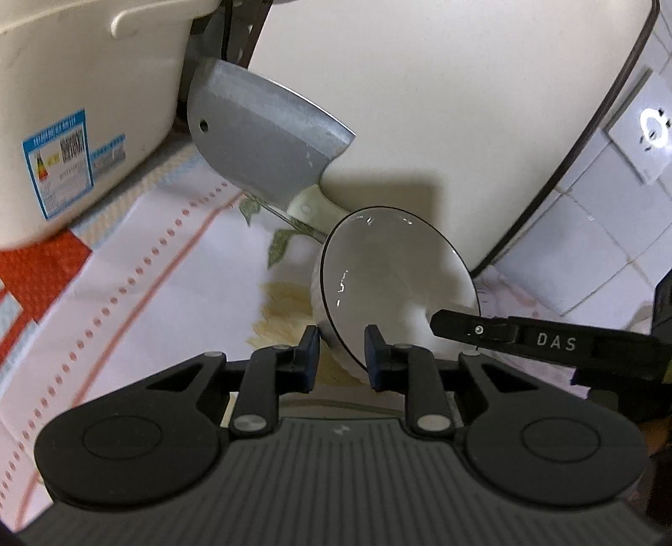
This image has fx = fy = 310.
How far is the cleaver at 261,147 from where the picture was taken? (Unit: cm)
About 24.5 cm.
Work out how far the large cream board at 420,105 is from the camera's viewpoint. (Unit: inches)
Roughly 8.2 in from the viewpoint.
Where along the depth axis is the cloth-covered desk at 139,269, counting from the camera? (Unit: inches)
About 7.2 in from the camera.
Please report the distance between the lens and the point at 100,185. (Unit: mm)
Close to 176 mm.
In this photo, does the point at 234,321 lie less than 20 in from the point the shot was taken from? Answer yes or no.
Yes.
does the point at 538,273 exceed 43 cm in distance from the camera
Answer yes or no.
No.
